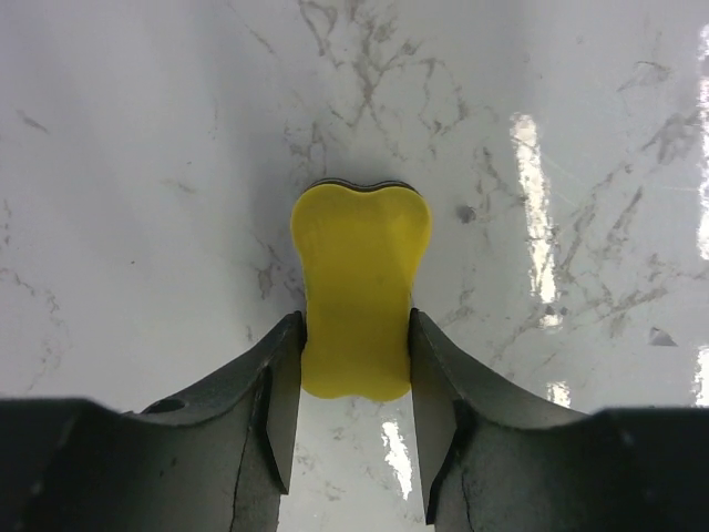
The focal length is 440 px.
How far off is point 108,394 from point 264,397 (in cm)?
11.7

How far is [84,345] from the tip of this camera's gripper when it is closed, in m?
0.099

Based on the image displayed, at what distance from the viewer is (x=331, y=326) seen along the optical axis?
0.135 metres

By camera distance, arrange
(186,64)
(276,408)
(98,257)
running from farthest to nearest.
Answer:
(98,257) > (186,64) > (276,408)

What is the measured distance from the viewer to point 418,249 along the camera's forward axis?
0.412 feet

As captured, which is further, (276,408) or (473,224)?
(473,224)

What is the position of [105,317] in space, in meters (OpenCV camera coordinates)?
(-0.090, 0.018, 0.152)

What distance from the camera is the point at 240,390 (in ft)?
0.269

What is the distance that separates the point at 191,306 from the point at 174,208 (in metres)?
0.035

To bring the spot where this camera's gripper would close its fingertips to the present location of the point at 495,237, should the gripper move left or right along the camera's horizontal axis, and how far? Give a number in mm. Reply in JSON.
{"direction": "right", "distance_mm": 46}

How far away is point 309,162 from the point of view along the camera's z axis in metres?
0.133

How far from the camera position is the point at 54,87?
12.5cm

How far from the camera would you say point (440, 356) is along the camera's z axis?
10.1 cm

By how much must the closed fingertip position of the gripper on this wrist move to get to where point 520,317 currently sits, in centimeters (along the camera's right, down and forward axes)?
(5.8, -0.1, 0.4)

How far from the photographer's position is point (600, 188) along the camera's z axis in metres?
0.137

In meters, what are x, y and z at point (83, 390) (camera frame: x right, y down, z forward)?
(-0.105, 0.047, 0.163)

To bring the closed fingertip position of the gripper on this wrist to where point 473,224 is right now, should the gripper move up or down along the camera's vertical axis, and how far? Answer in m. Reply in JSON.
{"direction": "up", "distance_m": 0.033}

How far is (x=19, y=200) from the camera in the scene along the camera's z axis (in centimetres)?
13.7

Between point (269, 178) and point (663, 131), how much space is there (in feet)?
0.398

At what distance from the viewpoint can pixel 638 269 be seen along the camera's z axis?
5.80 inches

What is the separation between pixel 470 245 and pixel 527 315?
0.114 ft

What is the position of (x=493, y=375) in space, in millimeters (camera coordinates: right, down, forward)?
(28, 22, 91)

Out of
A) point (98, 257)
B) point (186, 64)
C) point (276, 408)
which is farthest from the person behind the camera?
point (98, 257)

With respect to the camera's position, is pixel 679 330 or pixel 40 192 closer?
pixel 40 192

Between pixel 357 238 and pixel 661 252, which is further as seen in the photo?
pixel 661 252

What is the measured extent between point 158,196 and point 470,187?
3.88 inches

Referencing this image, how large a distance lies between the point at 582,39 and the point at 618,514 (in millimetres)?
130
